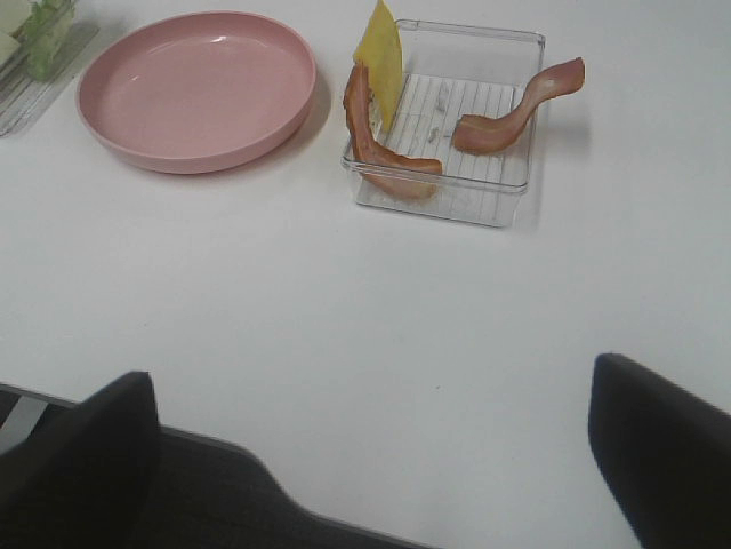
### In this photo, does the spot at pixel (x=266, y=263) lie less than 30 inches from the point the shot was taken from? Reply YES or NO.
YES

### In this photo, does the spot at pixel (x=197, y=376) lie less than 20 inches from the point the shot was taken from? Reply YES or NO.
YES

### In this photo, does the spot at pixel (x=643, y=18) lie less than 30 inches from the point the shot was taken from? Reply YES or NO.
YES

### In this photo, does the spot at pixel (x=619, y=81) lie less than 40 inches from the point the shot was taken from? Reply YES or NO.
YES

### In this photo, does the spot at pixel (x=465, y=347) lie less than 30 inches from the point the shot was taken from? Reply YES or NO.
YES

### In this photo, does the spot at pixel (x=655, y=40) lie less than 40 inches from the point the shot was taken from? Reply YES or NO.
YES

